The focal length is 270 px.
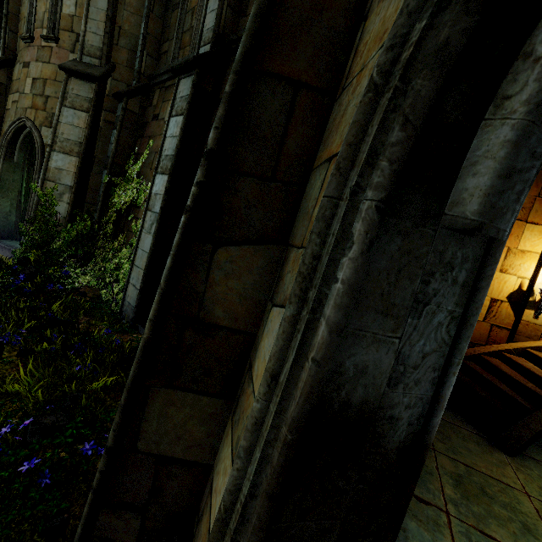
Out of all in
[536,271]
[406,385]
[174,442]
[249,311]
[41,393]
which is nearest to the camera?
[406,385]

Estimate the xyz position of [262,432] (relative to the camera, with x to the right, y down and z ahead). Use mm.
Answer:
(-31, 626, 1051)

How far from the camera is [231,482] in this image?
1.11 m

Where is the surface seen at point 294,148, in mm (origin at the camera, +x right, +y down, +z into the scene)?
(145, -763, 1690)

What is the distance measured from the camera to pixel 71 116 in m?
7.05

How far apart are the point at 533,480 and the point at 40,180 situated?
11.6 meters

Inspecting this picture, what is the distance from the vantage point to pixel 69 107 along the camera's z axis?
23.1ft

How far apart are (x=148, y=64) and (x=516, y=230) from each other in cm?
1048

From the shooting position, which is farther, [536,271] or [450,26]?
[536,271]

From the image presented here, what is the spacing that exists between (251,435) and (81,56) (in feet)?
33.0

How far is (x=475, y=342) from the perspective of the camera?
6.90 meters

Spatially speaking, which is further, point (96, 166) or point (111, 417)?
point (96, 166)

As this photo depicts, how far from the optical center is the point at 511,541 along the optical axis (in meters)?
2.89

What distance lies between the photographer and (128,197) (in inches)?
301

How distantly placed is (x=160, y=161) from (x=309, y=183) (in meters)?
4.80

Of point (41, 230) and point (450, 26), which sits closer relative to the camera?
point (450, 26)

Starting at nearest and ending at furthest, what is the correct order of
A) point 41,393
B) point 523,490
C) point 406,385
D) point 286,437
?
point 286,437 → point 406,385 → point 41,393 → point 523,490

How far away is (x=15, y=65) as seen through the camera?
843cm

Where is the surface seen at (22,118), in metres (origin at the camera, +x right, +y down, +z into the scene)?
(-7.19, -4.40, 7.84)

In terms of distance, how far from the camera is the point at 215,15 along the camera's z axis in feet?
16.6

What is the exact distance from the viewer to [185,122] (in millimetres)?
4988

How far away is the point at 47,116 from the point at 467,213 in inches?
416

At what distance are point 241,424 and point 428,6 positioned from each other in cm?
194
